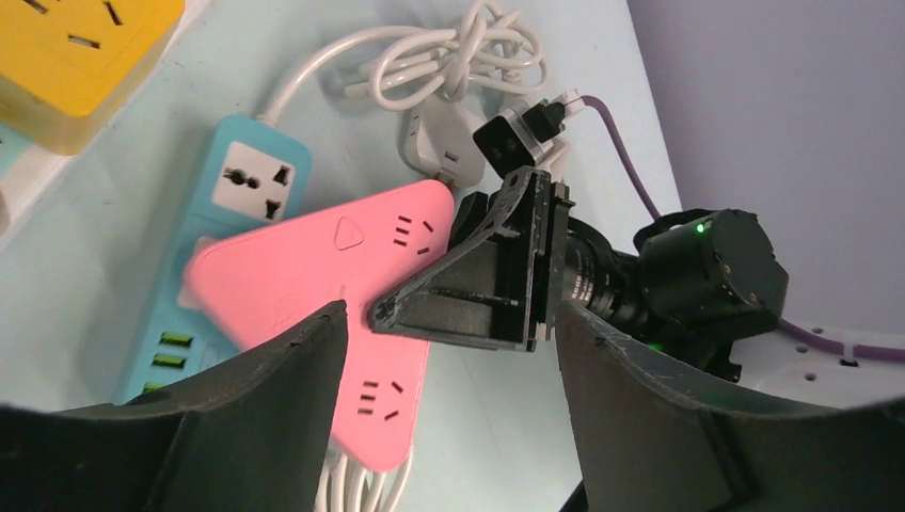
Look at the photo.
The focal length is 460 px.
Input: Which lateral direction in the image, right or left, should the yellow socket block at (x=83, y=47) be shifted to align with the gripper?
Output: Right
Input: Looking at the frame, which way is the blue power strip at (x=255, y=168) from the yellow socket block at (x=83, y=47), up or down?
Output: Down
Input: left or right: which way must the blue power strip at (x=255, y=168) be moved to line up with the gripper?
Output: Right
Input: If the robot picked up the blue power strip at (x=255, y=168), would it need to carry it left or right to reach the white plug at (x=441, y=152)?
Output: Right
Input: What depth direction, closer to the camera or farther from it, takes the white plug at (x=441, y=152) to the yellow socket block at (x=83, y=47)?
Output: Closer
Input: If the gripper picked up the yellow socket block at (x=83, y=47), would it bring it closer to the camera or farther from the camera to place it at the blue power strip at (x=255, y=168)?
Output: Farther
